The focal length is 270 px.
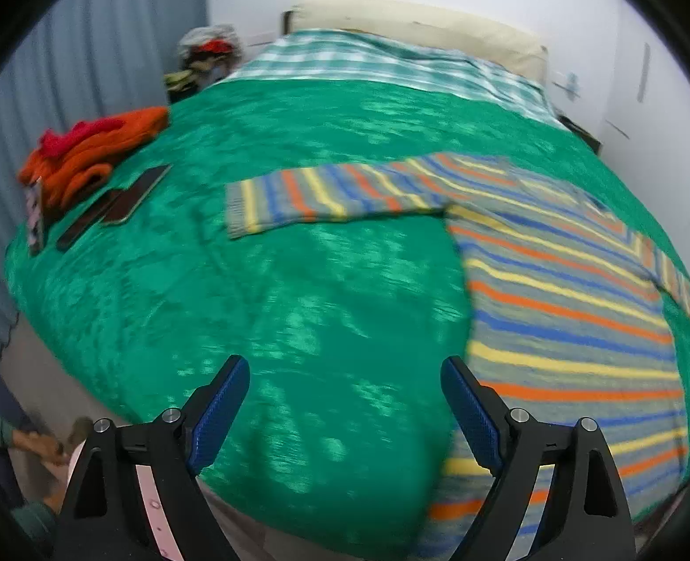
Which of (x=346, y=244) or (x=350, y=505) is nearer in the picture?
(x=350, y=505)

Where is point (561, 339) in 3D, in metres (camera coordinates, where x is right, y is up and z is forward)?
(0.186, -0.050, 0.173)

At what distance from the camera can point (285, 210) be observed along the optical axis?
26.7cm

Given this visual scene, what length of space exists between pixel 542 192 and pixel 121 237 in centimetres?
61.4

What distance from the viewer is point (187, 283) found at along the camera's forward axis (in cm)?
20.6

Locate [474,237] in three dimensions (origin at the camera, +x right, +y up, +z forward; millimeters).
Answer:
(130, 44, 248)

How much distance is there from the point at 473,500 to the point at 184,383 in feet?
0.637

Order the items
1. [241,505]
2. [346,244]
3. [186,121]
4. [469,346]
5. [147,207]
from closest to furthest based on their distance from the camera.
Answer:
[241,505]
[469,346]
[346,244]
[147,207]
[186,121]

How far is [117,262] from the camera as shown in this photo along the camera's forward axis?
8.61 inches

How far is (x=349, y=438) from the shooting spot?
137mm

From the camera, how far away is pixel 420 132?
44.6 cm

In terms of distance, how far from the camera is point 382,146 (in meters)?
0.390

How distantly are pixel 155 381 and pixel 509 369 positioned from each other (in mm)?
247

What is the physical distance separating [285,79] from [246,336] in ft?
4.002

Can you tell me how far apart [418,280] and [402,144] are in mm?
290

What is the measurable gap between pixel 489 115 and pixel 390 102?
328 mm

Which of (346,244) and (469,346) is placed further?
(346,244)

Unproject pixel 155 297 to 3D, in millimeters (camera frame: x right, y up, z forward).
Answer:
(-162, -14, 190)

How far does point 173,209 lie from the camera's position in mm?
287

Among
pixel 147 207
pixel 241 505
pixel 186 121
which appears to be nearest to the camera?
pixel 241 505

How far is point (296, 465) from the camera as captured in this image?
4.92 inches

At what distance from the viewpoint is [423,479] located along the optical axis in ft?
0.392
